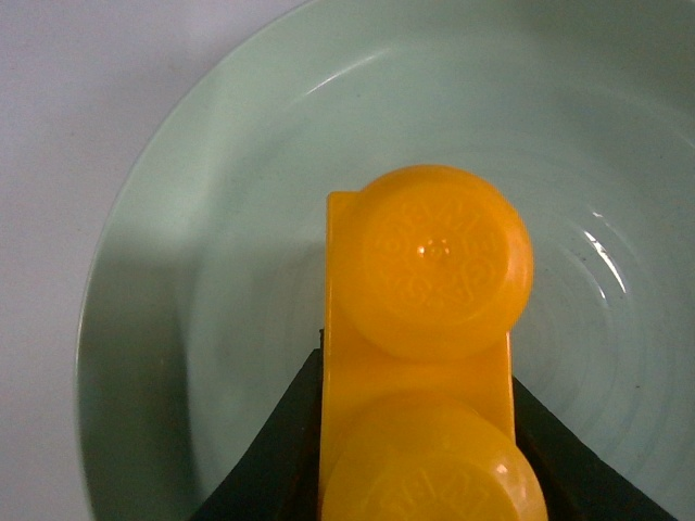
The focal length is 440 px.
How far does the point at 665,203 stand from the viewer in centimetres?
10.8

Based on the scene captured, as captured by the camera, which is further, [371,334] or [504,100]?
[504,100]

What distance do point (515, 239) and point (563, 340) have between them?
0.056 meters

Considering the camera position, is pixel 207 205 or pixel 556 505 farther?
pixel 207 205

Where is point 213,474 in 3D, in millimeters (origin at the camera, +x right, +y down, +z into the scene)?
(-33, 47, 99)

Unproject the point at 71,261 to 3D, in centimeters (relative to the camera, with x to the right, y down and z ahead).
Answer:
(-7.9, -0.2, 11.9)

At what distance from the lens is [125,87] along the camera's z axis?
125mm

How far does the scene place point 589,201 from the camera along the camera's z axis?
111mm

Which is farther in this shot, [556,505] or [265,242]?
[265,242]

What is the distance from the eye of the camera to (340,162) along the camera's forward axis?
0.371ft

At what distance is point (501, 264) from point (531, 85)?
75mm

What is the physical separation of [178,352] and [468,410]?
0.073 metres

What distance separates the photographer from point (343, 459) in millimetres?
62

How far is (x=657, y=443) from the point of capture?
10.3cm

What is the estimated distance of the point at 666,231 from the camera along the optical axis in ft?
0.352

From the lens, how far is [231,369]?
10.9 cm

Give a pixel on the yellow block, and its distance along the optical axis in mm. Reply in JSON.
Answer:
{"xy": [429, 359], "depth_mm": 66}

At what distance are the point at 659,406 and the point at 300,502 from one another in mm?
89
